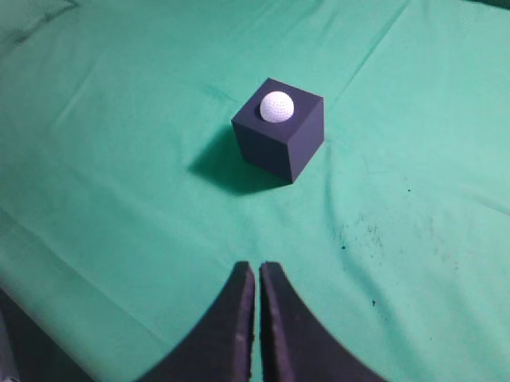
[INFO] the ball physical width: 0.039 m
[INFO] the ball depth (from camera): 0.449 m
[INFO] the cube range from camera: 0.439 m
